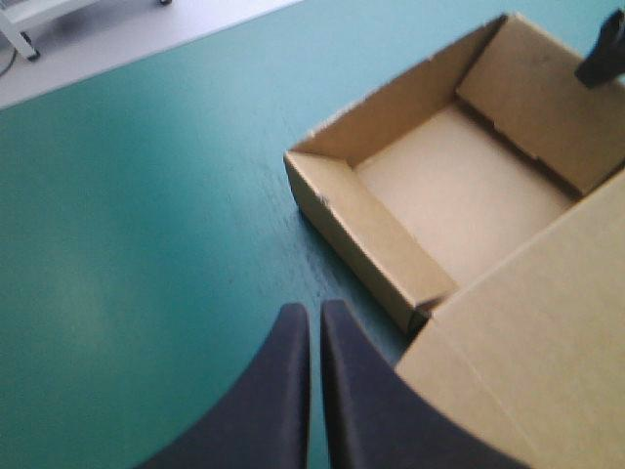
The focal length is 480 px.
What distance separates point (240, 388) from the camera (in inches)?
3.15

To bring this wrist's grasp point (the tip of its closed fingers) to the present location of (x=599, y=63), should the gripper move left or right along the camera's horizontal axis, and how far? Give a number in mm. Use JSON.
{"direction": "right", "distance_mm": 220}

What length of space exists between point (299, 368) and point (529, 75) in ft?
1.476

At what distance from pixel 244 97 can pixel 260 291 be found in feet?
0.829

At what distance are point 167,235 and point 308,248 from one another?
155 millimetres

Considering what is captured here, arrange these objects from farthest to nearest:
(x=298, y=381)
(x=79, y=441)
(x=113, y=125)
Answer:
1. (x=113, y=125)
2. (x=79, y=441)
3. (x=298, y=381)

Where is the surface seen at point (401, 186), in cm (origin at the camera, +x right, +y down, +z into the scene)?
(9.8, -2.6, 50.6)

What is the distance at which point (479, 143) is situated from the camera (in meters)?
0.520

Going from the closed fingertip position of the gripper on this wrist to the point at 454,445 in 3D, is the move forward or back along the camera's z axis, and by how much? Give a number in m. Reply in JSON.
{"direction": "back", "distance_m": 0.058}

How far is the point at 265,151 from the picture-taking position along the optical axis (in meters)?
0.562

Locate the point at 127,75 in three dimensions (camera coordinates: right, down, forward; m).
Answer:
(-0.236, -0.176, 0.636)

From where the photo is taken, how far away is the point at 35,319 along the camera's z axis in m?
0.493

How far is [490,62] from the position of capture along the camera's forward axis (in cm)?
48.3

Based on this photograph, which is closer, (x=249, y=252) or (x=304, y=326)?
(x=304, y=326)

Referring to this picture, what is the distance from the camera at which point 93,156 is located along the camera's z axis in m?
0.581

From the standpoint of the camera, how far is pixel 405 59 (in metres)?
0.604

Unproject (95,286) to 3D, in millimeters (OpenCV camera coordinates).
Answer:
(-221, 79, 504)

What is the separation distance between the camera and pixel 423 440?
6.3 centimetres

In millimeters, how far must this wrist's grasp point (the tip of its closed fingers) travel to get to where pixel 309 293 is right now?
361

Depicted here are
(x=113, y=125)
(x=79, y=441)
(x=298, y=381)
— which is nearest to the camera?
(x=298, y=381)

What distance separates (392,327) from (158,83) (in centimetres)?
42.1

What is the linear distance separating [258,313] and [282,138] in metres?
0.209

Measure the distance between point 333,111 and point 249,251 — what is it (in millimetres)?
198

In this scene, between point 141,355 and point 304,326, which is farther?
point 141,355

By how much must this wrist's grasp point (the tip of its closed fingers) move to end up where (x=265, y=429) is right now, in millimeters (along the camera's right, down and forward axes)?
(-8, -1, -53)

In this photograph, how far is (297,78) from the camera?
0.606 m
